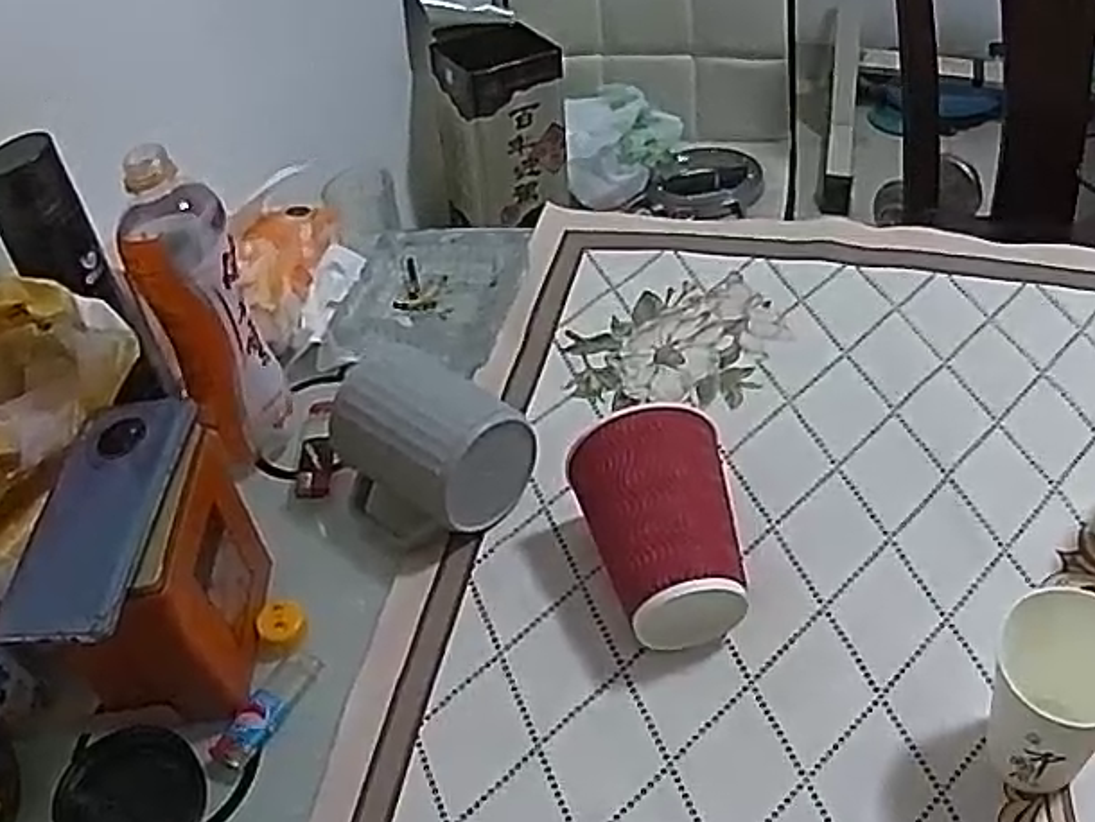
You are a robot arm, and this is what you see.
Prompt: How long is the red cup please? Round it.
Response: 13 cm

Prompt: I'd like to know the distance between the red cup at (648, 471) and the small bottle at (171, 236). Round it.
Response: 31 cm

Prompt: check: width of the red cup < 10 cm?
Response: Yes

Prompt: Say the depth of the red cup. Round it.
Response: 57 cm

